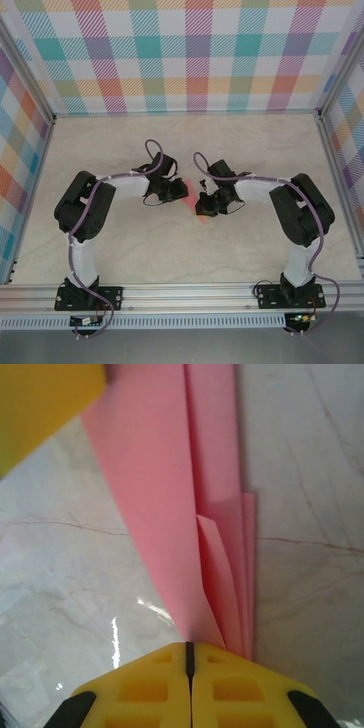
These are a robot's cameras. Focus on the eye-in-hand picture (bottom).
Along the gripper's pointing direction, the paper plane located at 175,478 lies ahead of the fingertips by 7 millimetres.
